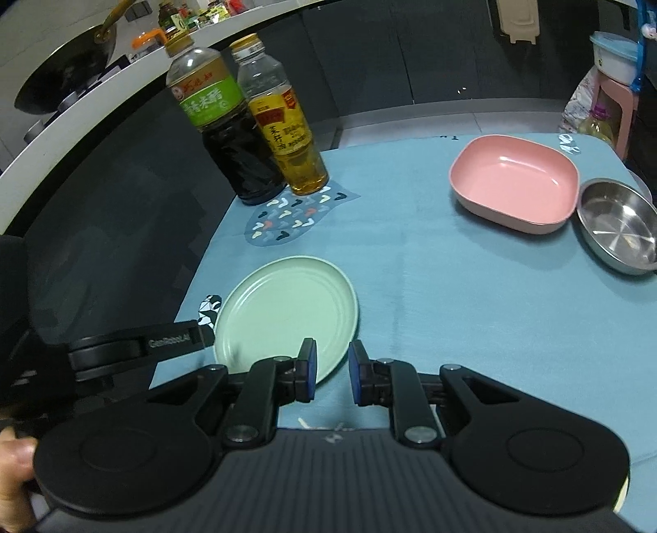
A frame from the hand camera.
If I'm looking through this camera, how far away is pixel (378,157)?
1) 194 millimetres
2) 400 millimetres
2
Distance between the dark vinegar bottle at (226,131) and the yellow oil bottle at (283,119) please
1) 41 millimetres
2) 81 millimetres
2
Compute the depth of the yellow oil bottle at (283,119) in camera coordinates.
1) 166 millimetres
2) 313 millimetres
2
How far is the pink rectangular bowl at (515,183) from where the picture was taken?
1) 166 millimetres
2) 290 millimetres
2
Camera distance of the dark vinegar bottle at (226,131)?
1) 654 millimetres
2) 173 millimetres
3) 337 millimetres
4) 1271 millimetres
3
Tell me the distance between the pink rectangular bowl at (515,183) and pixel (541,74).
1) 1362 millimetres
2) 645 millimetres
3) 305 millimetres
1
Judging by depth only, is pixel (340,424) nearer to the viewer than pixel (543,158)?
1) Yes
2) No
1
Could you estimate how far pixel (444,33) is from the camera?
1) 3381 millimetres
2) 2231 millimetres
3) 1473 millimetres
4) 972 millimetres
4
